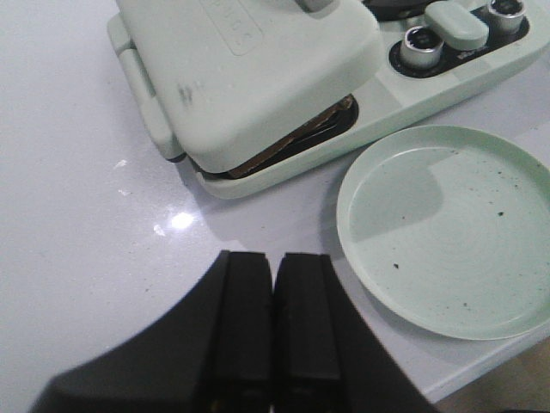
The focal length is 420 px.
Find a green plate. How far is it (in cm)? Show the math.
Pixel: (443, 212)
Endpoints: (443, 126), (443, 334)
Size in pixels = 334 − 126 = 208 px
Actual size ≈ 17.8 cm
Distance from the camera = focal length × actual size ÷ size in pixels = 420 × 17.8 ÷ 208 = 35.9 cm
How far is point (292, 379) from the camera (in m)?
0.07
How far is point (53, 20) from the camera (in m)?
0.54
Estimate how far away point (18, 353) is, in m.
0.34
